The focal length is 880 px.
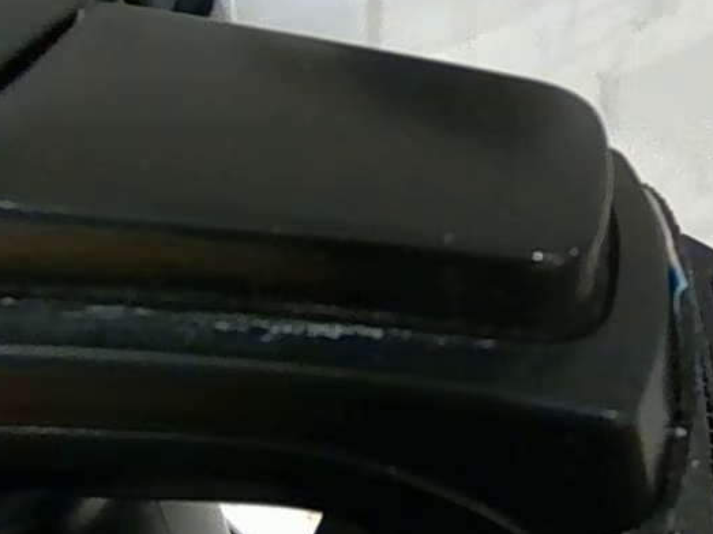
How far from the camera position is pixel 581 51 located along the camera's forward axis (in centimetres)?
29.4

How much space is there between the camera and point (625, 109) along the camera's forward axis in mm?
290

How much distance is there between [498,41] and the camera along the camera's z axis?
321 mm

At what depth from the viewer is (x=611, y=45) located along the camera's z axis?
0.933 ft
